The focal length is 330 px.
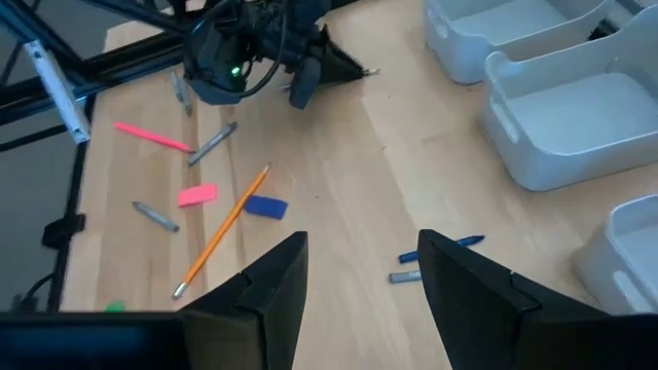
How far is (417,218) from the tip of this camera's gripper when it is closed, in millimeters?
261

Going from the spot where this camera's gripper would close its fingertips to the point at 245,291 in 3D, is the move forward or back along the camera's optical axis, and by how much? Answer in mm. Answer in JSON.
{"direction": "back", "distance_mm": 44}

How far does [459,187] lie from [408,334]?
163 mm

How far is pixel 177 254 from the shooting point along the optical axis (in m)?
0.391

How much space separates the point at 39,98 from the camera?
577 millimetres

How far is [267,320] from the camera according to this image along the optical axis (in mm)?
61

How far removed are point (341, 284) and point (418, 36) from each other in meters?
0.374

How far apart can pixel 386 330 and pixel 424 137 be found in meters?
0.224

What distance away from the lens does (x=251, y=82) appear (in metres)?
0.513

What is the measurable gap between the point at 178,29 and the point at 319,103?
27.4 centimetres

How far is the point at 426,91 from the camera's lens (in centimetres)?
43.6

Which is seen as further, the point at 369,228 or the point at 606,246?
the point at 369,228

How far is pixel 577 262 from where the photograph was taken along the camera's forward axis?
298 mm

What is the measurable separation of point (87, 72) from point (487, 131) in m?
0.630

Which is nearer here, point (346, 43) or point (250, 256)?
point (250, 256)

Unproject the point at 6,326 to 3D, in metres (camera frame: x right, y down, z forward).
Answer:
(-0.034, 0.015, 0.034)

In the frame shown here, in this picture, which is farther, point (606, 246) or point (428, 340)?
point (428, 340)

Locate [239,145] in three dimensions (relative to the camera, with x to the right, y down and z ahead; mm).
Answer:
(-124, -56, 454)

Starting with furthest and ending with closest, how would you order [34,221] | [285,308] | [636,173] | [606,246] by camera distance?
[34,221]
[636,173]
[606,246]
[285,308]

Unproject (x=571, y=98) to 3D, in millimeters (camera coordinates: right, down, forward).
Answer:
(282, -104, 385)

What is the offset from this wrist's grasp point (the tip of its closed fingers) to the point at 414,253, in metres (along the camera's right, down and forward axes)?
(0.075, 0.049, 0.228)

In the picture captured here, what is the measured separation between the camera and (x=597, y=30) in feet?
1.338

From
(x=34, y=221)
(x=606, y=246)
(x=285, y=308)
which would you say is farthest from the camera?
(x=34, y=221)

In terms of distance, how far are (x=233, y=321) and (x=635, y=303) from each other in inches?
12.08

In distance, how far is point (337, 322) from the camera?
0.322 metres

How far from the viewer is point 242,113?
0.482m

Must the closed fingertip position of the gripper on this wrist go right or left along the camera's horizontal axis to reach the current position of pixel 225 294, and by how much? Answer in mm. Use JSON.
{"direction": "left", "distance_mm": 31}
